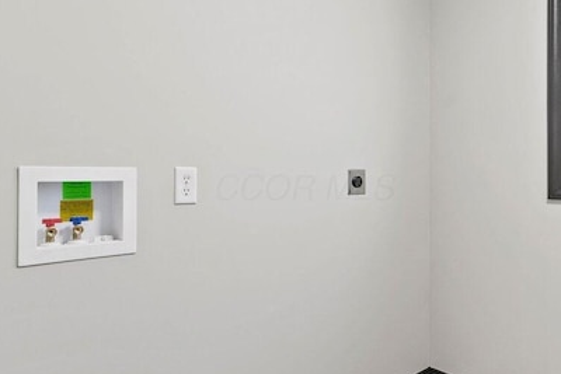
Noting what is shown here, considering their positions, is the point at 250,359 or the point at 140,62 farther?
the point at 250,359

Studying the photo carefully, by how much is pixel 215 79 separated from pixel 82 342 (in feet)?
2.99

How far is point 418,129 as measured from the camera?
7.72ft

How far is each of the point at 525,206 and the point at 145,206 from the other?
65.7 inches

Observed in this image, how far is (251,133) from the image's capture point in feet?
5.46

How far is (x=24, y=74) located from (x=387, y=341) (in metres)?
1.88

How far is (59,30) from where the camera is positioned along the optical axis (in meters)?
1.25

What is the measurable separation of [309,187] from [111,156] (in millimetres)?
804

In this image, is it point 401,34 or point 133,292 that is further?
point 401,34

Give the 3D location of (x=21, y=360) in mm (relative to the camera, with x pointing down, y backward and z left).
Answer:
(452, -1212, 669)

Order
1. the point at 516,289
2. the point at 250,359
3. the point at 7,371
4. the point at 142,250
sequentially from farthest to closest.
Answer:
1. the point at 516,289
2. the point at 250,359
3. the point at 142,250
4. the point at 7,371

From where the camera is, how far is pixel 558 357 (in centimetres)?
192

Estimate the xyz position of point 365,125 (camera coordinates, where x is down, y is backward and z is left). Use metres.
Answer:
(-0.29, -2.08, -0.40)

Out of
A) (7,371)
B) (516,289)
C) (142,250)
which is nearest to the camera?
(7,371)

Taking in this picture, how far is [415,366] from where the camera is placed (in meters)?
2.35

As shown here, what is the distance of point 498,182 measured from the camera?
6.97 ft

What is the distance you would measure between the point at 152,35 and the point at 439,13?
1.63 meters

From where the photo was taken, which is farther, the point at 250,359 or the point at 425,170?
the point at 425,170

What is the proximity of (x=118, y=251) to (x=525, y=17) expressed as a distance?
1976 millimetres

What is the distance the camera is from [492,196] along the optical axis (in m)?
2.15

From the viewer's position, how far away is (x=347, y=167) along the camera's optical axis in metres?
2.01

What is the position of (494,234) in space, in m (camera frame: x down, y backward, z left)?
(0.23, -2.15, -1.05)

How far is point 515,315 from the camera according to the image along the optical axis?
208cm
